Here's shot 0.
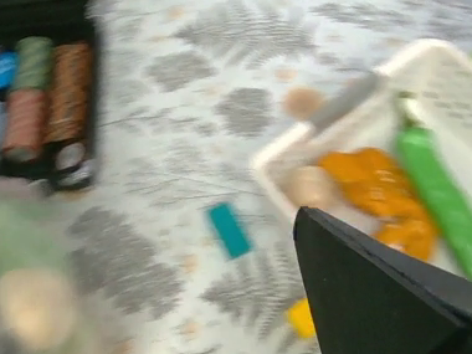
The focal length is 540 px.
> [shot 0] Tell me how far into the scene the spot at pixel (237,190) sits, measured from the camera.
I'd estimate 53.0 cm.
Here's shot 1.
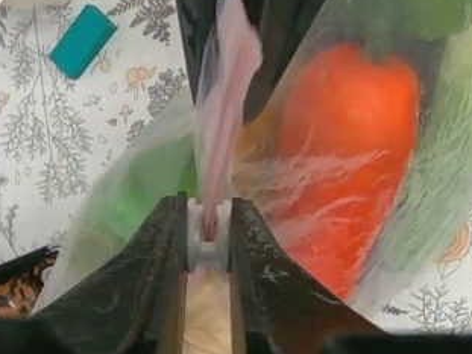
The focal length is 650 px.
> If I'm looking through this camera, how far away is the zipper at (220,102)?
I'd say 11.7 cm.
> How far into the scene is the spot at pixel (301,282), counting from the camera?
Around 9.7 cm.
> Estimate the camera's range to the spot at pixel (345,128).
I'd say 18.5 cm.
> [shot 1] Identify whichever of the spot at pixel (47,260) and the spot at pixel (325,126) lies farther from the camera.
The spot at pixel (47,260), by depth.
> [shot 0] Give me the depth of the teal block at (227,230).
50.2 cm from the camera.
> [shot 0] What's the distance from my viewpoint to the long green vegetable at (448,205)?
About 47.7 cm from the camera.
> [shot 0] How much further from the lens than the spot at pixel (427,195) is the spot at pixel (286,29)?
12.5 cm farther.
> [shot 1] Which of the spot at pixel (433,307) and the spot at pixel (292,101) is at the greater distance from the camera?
Probably the spot at pixel (433,307).
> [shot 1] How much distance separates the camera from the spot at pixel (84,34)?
The spot at pixel (84,34) sits about 45.8 cm away.
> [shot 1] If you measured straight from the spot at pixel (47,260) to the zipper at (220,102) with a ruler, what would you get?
Around 38.3 cm, point to point.
